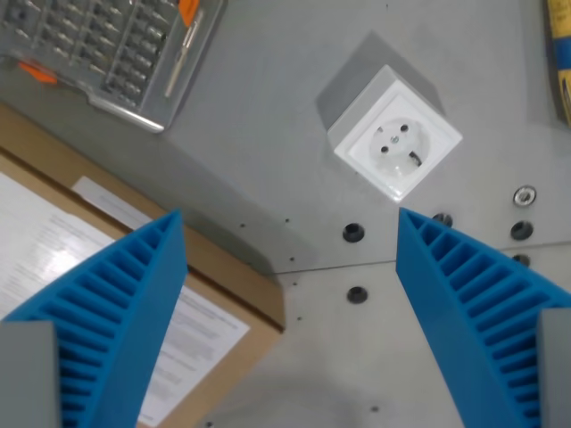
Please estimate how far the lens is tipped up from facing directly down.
26 degrees.
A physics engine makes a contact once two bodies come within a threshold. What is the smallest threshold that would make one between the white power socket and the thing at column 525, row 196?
4 inches.
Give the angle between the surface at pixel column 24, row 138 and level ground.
90 degrees.
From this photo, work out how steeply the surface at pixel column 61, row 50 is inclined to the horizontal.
5 degrees.
